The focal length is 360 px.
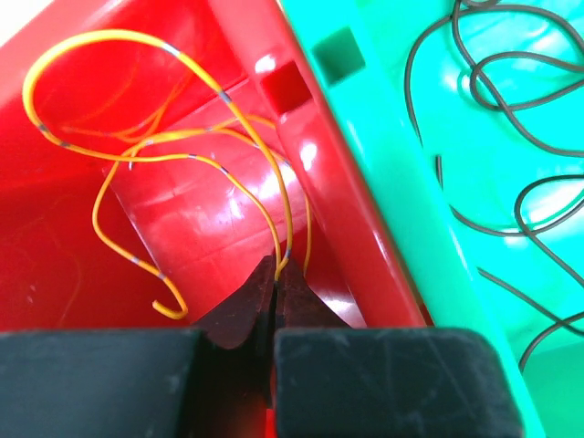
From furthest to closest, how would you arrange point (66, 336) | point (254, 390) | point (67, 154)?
point (67, 154)
point (254, 390)
point (66, 336)

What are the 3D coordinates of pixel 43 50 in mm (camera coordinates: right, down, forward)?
(-61, -42, 86)

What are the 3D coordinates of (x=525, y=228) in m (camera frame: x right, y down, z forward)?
(0.083, 0.002, 0.127)

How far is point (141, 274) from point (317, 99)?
134 millimetres

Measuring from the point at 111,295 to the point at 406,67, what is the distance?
0.148 metres

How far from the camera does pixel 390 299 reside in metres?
0.078

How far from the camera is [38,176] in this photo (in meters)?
0.135

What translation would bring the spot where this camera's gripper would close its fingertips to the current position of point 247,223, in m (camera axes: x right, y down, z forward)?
(-0.015, -0.017, 0.006)

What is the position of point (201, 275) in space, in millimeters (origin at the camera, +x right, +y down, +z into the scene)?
(-44, 24, 168)

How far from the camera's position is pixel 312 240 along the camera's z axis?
0.491 feet

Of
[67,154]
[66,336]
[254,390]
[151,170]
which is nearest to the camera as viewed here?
[66,336]

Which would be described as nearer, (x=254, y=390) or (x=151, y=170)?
(x=254, y=390)

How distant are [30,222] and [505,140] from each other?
0.174 metres

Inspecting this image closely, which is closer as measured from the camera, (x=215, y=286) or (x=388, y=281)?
(x=388, y=281)

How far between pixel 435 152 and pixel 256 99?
0.233ft

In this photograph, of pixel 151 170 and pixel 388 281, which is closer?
pixel 388 281

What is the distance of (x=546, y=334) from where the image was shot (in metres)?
0.137

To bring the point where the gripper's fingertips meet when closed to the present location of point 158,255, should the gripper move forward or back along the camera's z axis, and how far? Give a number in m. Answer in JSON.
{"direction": "forward", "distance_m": 0.022}

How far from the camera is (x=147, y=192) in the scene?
0.163 meters

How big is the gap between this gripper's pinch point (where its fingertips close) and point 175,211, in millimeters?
55

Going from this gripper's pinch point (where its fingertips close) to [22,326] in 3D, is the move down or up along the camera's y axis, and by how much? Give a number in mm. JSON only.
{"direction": "down", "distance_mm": 18}

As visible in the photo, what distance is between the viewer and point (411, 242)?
2.93 inches

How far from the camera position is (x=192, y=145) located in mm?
152

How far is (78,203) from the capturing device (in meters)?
0.152

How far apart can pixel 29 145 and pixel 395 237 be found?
119 mm

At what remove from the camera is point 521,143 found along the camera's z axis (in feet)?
0.400
